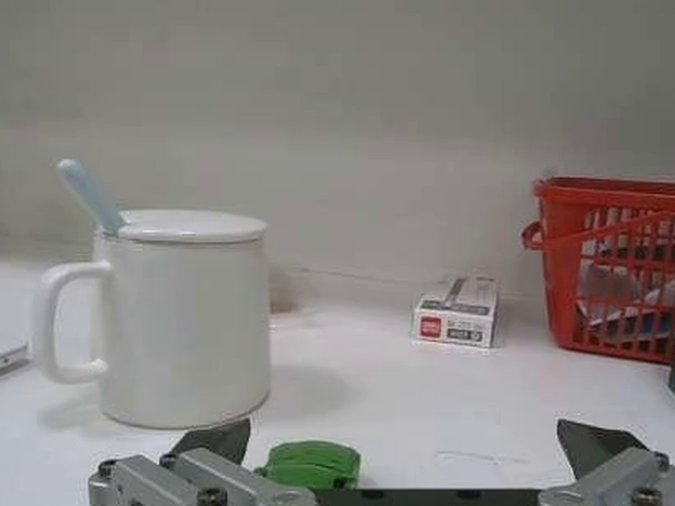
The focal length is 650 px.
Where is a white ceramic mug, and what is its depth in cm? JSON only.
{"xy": [179, 360], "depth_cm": 30.8}
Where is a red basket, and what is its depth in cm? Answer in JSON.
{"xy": [616, 238], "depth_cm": 42.9}
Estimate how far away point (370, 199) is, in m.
0.651
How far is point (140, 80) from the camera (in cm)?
70.2
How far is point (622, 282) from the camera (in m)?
0.442
